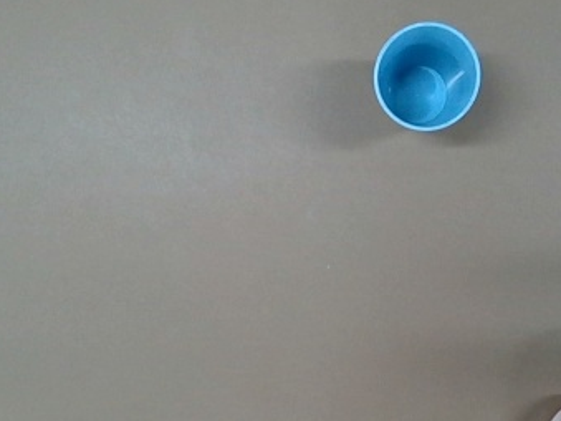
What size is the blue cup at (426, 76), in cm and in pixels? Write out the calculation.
Physical size ≈ 8.7 cm
Edges: (374, 76), (480, 76)
Size in the image = 480 - 374 = 106 px
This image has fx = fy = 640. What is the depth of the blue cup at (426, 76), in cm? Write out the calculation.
Distance from the camera = focal length * physical size / size in the image = 640 * 8.7 / 106 = 52.5 cm
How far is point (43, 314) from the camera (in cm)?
65.4
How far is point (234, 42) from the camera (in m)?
0.602
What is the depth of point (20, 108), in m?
0.624
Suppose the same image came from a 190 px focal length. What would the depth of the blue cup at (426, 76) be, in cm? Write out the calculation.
Distance from the camera = focal length * physical size / size in the image = 190 * 8.7 / 106 = 15.6 cm
